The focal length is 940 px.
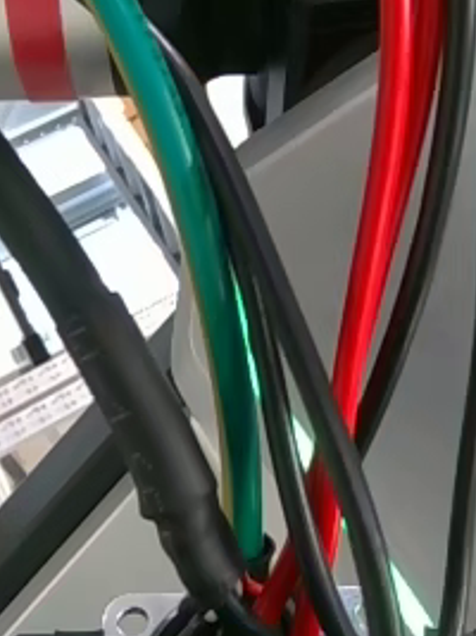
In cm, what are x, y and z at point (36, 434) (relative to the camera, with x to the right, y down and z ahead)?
(-66.4, 38.2, 318.5)

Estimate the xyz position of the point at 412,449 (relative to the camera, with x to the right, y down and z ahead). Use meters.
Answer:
(0.034, 0.025, 0.181)

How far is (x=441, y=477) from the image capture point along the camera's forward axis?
0.576 feet

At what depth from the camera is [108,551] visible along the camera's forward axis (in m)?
0.21

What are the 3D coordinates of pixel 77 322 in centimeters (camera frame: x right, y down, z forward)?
(-1.3, 0.0, 7.9)

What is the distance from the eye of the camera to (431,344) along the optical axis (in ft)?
0.61

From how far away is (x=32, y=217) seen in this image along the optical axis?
0.08 metres

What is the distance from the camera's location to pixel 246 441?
91mm

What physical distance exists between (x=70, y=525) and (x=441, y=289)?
10.2 cm

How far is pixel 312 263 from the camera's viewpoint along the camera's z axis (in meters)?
0.20

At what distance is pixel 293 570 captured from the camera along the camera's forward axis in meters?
0.09

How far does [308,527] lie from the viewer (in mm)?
90

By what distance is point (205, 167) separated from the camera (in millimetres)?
87

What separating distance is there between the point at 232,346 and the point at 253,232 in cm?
1.1

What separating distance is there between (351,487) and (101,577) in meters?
0.14
